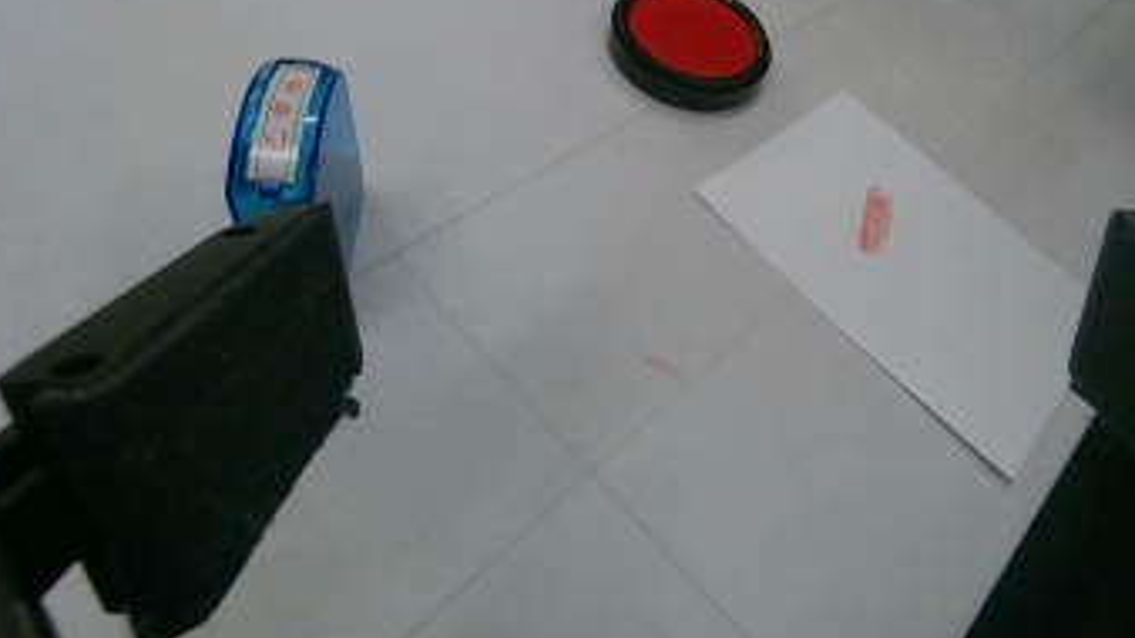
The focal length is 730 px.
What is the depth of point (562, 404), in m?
0.215
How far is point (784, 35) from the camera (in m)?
0.338
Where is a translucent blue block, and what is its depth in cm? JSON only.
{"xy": [297, 166], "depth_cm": 17.1}
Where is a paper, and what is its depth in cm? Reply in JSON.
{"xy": [955, 303], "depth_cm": 27.7}
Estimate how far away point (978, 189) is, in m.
0.317
